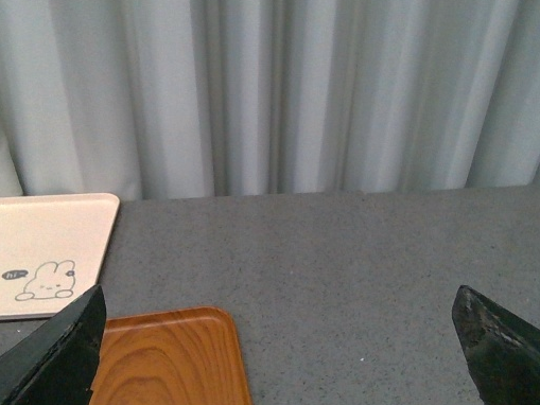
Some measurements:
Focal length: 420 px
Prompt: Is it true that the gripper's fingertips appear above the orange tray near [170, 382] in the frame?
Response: yes

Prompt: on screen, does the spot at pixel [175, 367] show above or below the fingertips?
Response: below

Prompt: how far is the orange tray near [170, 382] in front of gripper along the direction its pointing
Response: 18.6 cm

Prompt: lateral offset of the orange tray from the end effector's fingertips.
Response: 7.1 cm left

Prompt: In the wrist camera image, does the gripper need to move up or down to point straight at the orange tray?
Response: down

